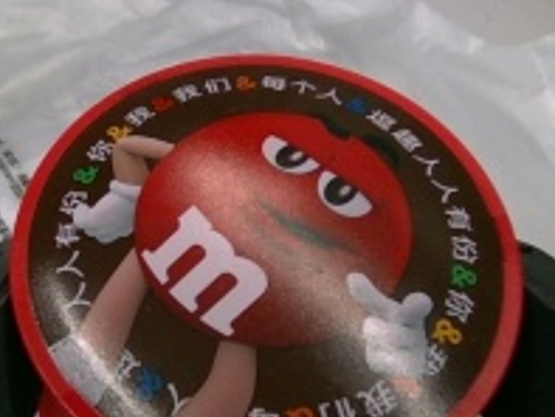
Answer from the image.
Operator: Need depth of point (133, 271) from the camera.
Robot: Somewhere near 7.5 centimeters.
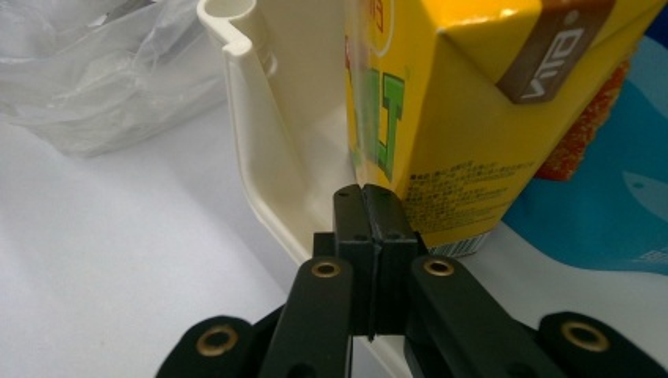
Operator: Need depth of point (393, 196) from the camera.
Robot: Somewhere near 8.8 centimeters.
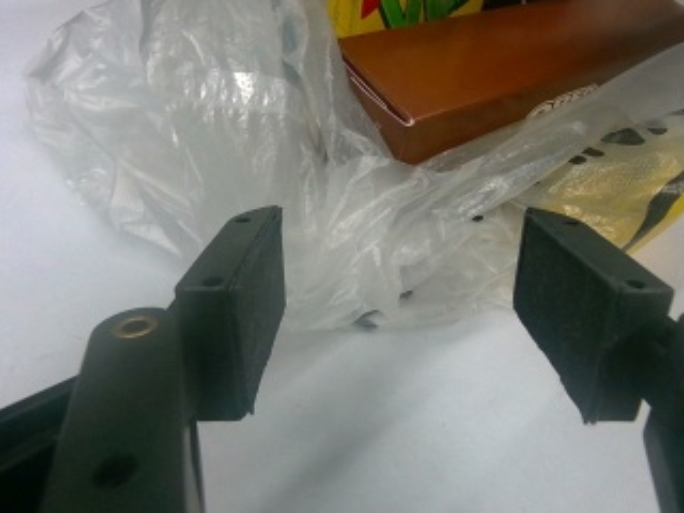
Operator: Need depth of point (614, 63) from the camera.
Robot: Somewhere near 17.4 centimeters.
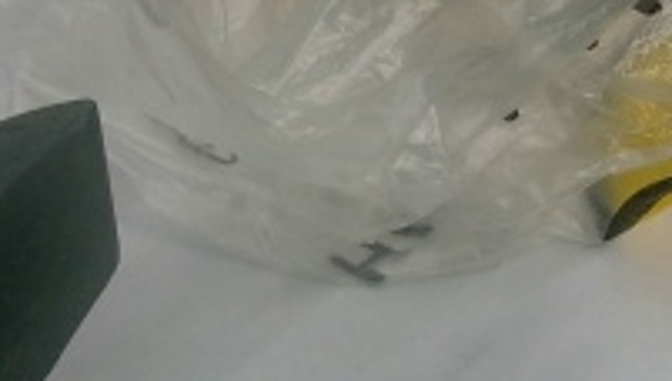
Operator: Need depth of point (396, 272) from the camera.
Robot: Somewhere near 17.9 centimeters.
